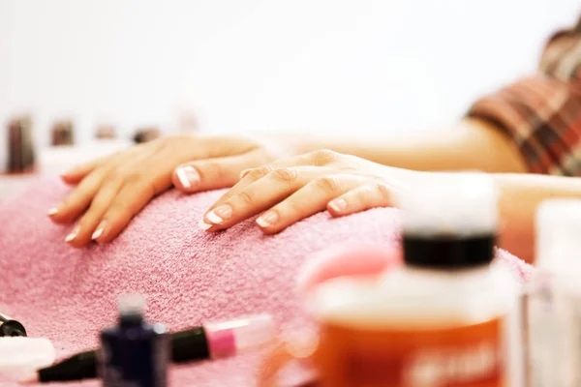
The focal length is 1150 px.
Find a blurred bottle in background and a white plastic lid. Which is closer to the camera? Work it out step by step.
Blurred bottle in background: pixel (20, 145), depth ≈ 121.3 cm
White plastic lid: pixel (451, 205), depth ≈ 39.3 cm
Comparison: 39.3 < 121.3
Answer: white plastic lid
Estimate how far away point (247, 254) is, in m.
0.521
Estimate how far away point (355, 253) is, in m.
0.417
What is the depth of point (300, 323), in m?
0.475
